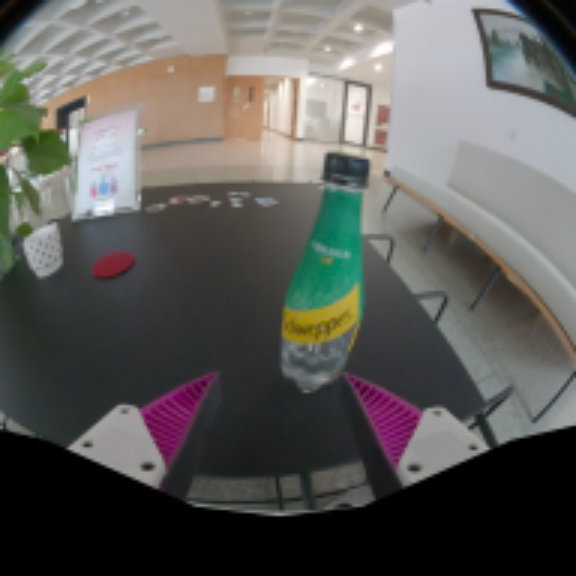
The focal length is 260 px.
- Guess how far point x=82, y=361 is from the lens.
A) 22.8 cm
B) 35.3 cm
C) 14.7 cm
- A)
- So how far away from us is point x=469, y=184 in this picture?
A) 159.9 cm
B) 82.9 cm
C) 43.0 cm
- A)
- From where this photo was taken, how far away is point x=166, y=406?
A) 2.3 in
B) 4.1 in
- B)
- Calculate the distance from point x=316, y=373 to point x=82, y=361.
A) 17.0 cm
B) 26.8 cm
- B)
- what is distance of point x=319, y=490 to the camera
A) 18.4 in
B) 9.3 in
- A)
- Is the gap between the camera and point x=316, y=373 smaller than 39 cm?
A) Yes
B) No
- A)
